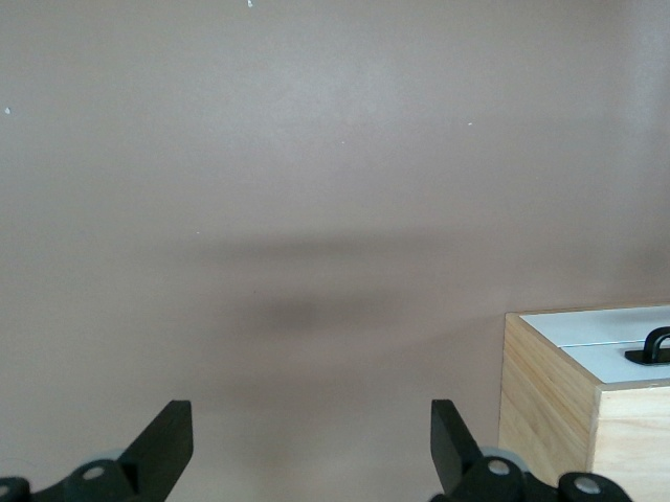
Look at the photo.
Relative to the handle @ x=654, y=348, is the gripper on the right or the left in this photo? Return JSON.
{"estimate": "left"}
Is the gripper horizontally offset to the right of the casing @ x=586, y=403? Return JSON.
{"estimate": false}
